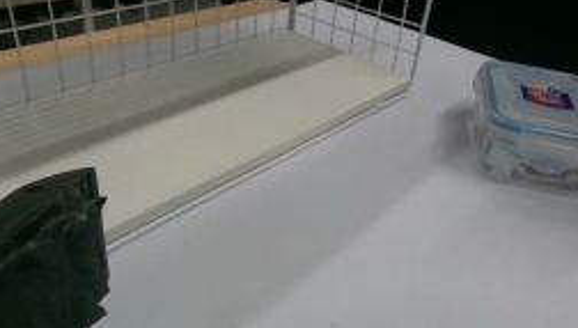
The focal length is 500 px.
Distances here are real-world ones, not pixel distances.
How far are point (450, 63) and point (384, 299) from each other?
0.370m

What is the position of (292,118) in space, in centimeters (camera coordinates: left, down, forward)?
(-0.3, -3.5, 38.5)

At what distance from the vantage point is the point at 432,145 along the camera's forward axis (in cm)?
39.7

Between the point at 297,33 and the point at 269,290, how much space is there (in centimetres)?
35.0

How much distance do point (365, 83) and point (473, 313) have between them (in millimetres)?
245

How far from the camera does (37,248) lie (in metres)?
0.070

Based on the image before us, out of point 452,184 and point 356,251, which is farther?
point 452,184

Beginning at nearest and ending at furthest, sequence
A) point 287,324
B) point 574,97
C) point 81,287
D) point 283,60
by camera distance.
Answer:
1. point 81,287
2. point 287,324
3. point 574,97
4. point 283,60

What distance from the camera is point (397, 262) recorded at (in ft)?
0.926

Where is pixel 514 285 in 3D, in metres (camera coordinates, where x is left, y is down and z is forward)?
(-0.127, 0.068, 0.275)

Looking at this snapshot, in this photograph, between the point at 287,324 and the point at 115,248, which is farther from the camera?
the point at 115,248

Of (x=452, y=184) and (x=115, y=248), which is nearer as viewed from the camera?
(x=115, y=248)

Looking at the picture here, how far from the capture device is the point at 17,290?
6.6 cm

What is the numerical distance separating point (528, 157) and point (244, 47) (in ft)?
0.922

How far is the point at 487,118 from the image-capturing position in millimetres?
346

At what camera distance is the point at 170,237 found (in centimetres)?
28.3

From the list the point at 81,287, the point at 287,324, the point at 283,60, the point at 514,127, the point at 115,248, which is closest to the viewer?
the point at 81,287

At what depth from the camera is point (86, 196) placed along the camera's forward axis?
0.285 feet

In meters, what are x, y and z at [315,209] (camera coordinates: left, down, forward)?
(-0.017, 0.029, 0.315)

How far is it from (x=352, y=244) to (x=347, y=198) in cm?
4.5

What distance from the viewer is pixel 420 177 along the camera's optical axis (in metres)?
0.358

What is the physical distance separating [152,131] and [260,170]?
0.262 feet

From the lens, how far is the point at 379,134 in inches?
15.86
